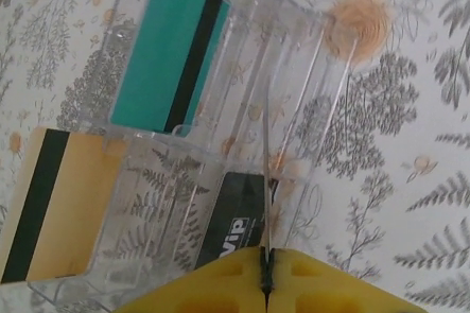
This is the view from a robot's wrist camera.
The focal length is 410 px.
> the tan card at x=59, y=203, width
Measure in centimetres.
5.2 centimetres
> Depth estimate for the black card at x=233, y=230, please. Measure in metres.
0.246 metres
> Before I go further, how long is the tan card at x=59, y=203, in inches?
3.4 inches
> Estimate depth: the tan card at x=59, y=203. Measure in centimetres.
22.4 centimetres
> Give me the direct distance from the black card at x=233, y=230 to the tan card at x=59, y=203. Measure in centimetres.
9.8 centimetres
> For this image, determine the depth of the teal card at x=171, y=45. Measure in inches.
8.9 inches
